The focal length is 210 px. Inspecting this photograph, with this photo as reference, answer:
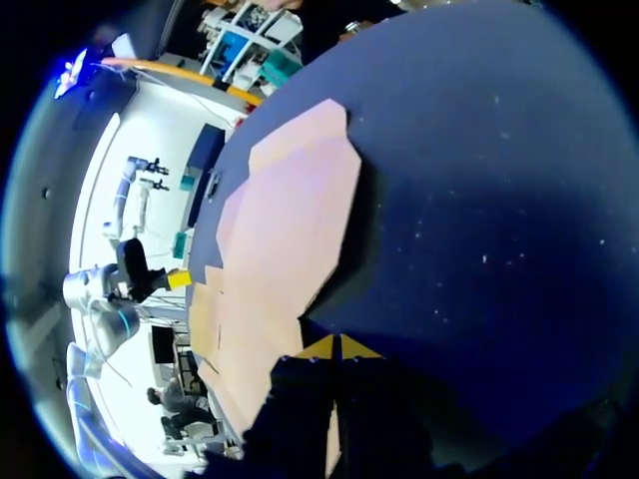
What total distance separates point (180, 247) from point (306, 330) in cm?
287.8

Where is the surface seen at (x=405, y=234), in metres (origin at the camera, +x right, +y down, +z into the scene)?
(0.035, -0.011, 0.097)

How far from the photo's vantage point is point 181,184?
1656mm

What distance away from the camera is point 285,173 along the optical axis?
0.633 feet

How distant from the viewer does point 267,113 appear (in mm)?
323

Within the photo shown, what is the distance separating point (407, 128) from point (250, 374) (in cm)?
25.7

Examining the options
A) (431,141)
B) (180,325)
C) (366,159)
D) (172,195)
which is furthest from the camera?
(172,195)

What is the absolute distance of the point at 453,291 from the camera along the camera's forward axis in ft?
0.251

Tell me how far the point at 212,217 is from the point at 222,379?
13.95 inches

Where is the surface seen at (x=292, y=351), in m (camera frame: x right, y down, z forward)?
(-0.031, 0.070, 0.139)

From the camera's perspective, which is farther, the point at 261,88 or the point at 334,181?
the point at 261,88

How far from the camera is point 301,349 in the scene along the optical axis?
13.2cm

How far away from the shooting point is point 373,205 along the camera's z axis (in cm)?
11.4

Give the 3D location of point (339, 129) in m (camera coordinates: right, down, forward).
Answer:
(0.005, -0.101, 0.145)

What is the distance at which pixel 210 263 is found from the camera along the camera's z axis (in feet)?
1.179

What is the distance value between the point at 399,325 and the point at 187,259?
294.3 cm

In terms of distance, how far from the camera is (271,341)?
161 mm

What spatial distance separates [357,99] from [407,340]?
0.602 feet

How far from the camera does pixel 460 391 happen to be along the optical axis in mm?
63

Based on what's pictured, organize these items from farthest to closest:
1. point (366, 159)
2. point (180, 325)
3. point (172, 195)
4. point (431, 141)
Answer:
1. point (172, 195)
2. point (180, 325)
3. point (366, 159)
4. point (431, 141)

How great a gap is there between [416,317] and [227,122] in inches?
149.85

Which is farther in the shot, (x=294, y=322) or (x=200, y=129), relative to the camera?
(x=200, y=129)
